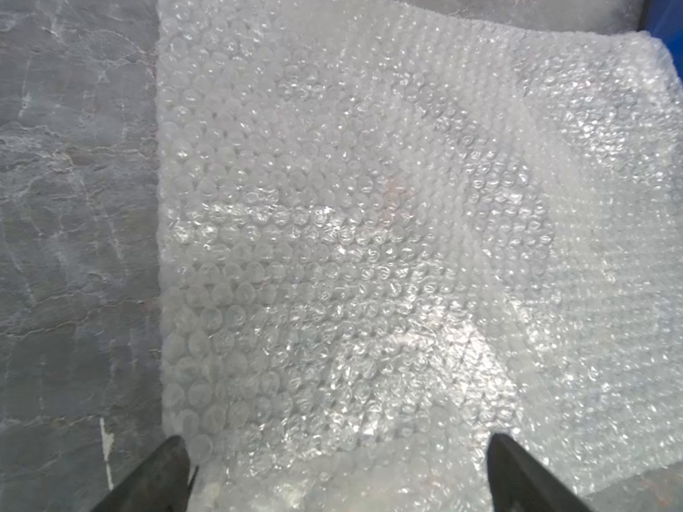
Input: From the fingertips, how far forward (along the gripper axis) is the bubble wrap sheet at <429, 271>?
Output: 114 millimetres
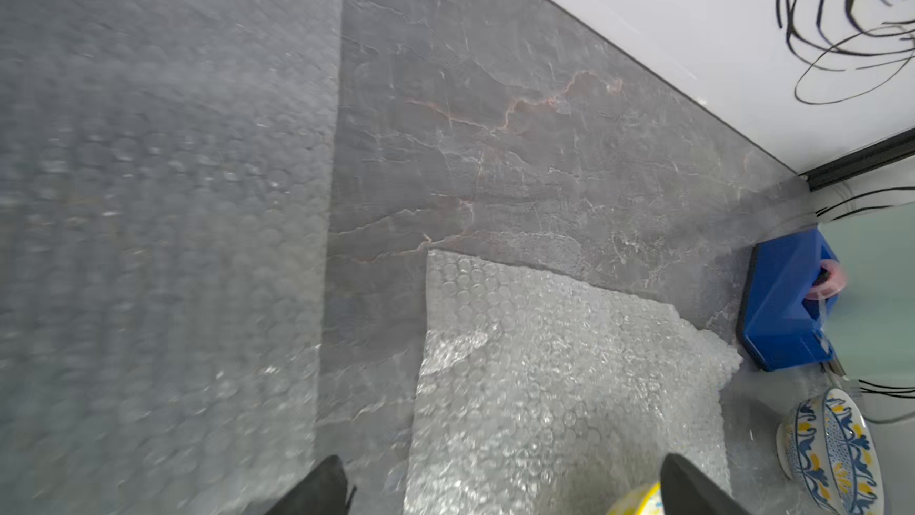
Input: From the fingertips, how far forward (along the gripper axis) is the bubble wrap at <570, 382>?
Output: 125 millimetres
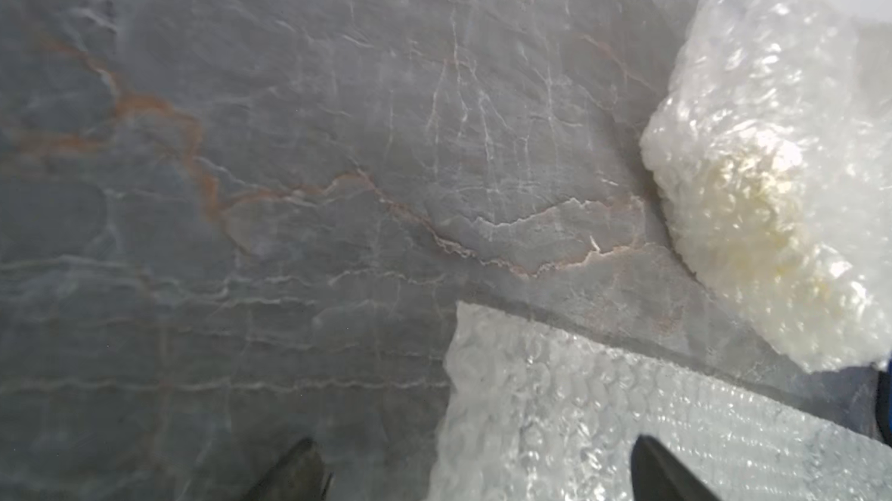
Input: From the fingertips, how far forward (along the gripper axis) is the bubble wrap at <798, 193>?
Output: 59 millimetres
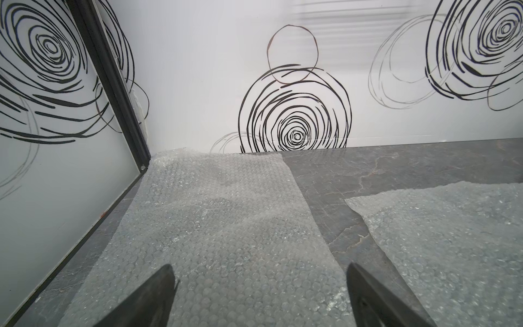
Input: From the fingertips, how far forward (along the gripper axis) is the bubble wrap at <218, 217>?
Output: 157 millimetres
